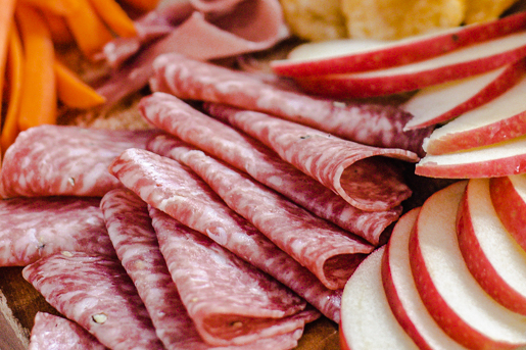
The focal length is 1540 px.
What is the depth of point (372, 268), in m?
0.371
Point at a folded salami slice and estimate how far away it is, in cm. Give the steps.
Position in the image: (286, 103)
Edge pixels: (154, 67), (425, 137)
Span in the image = sqrt((425 - 154)**2 + (137 - 67)**2) = 280 px
Physical span ~ 7.5 cm
Depth = focal length * physical span / span in the image = 1540 * 7.5 / 280 = 41.2 cm
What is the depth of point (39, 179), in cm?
40.0
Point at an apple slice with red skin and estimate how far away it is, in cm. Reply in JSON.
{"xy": [391, 48], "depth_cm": 42.1}
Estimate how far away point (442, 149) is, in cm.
38.5
